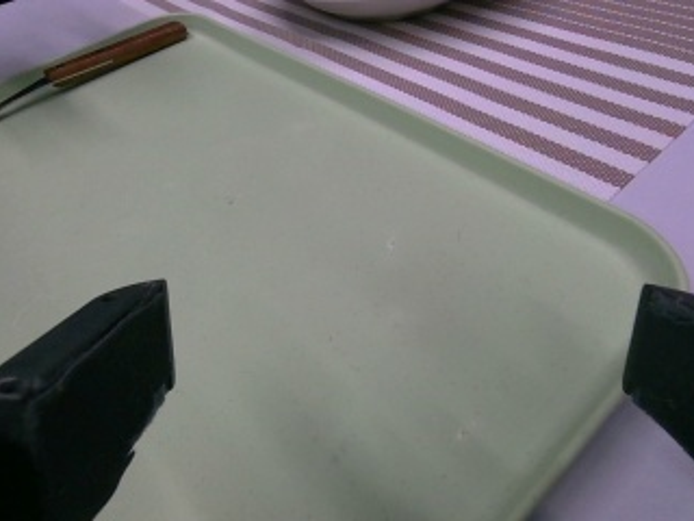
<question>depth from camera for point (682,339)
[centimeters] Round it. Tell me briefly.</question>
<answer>Point (682,339) sits 7 centimeters from the camera.</answer>
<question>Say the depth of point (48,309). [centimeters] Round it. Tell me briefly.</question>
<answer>Point (48,309) appears at a camera distance of 19 centimeters.</answer>
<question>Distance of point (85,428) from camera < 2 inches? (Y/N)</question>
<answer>N</answer>
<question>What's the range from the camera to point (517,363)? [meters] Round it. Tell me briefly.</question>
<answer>Point (517,363) lies at roughly 0.15 meters from the camera.</answer>
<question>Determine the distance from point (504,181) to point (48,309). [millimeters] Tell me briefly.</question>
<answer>The distance separating point (504,181) and point (48,309) is roughly 192 millimeters.</answer>
